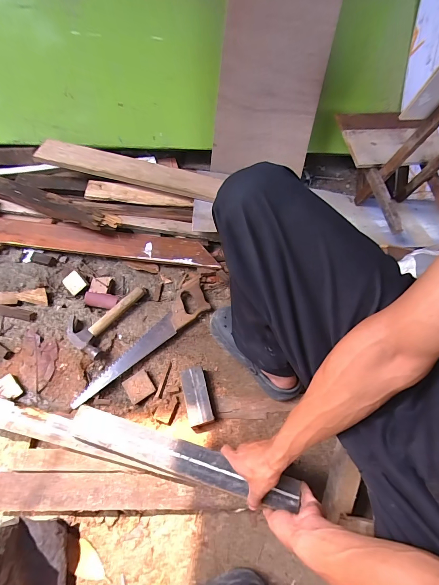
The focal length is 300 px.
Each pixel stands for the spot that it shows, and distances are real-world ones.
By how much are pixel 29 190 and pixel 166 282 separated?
0.48 meters

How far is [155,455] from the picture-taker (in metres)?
0.54

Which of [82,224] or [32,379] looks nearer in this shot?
[32,379]

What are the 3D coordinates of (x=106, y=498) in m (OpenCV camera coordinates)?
(-0.212, 0.388, 0.569)

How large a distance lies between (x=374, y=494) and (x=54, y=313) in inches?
30.79

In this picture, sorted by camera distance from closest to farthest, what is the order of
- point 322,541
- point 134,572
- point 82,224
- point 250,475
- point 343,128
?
point 322,541
point 250,475
point 134,572
point 82,224
point 343,128

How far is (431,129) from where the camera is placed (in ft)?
2.69

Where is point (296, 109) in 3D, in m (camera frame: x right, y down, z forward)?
(0.260, -0.615, 1.014)

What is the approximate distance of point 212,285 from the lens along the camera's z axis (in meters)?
0.88

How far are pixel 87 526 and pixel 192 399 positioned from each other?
0.30 meters

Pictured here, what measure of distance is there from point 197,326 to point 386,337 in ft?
1.81

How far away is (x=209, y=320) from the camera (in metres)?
0.82

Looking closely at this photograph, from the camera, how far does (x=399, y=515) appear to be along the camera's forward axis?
33.1 centimetres

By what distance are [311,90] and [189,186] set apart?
21.51 inches

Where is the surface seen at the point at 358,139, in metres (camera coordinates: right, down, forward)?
(0.478, -0.528, 1.041)

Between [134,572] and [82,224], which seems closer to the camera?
[134,572]

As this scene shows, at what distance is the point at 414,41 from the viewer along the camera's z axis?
1192mm

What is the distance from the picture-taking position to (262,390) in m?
0.73

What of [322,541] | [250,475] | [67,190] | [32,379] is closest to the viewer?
[322,541]

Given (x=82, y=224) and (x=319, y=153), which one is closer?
(x=82, y=224)

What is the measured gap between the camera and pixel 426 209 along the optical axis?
1127mm

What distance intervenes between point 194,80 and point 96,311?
2.671 ft

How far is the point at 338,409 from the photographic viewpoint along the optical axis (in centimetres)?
36.3
